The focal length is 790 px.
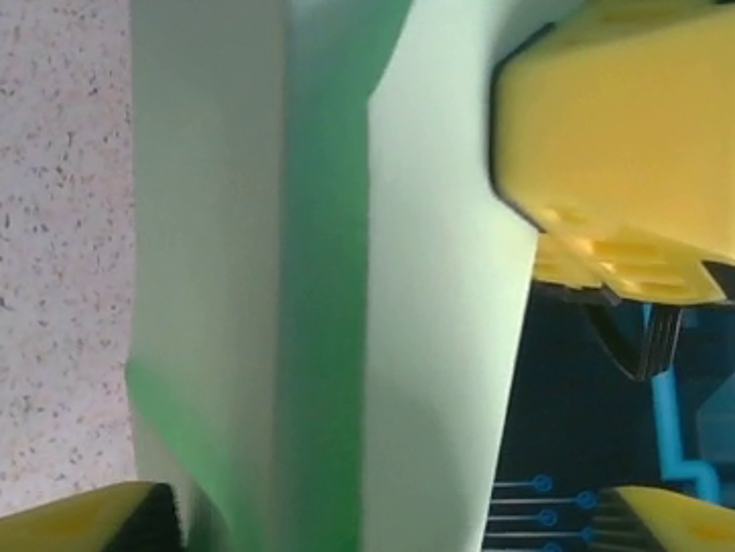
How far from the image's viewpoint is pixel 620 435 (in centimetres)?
69.9

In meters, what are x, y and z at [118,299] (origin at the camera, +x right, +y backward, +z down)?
(-0.103, -0.330, 0.009)

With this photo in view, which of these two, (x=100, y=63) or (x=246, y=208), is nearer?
(x=246, y=208)

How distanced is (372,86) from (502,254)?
3.2cm

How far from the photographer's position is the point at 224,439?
86 millimetres

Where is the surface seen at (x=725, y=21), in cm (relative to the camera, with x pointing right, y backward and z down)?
(4.2, -9.1, -3.0)

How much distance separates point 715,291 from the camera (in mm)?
118

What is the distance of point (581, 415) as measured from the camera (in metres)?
0.706

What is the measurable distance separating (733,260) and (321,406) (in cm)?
5.7

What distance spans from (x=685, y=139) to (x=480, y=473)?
47mm

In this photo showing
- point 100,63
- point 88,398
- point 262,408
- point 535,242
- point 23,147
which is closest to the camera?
point 262,408

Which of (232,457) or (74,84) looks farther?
(74,84)

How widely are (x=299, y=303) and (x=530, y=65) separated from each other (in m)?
0.040

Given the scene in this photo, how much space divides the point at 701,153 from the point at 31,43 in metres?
0.269

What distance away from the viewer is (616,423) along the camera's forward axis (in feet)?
2.290

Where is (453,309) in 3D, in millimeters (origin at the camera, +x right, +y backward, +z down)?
(10, -89, 4)

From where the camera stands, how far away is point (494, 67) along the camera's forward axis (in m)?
0.091

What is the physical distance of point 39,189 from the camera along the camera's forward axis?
292 millimetres

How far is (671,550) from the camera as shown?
0.073 m

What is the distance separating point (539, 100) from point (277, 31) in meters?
0.033

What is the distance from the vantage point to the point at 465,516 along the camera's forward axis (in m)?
0.094

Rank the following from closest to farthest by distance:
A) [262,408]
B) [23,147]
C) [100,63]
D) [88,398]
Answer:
[262,408] < [23,147] < [88,398] < [100,63]

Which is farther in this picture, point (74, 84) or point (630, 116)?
point (74, 84)
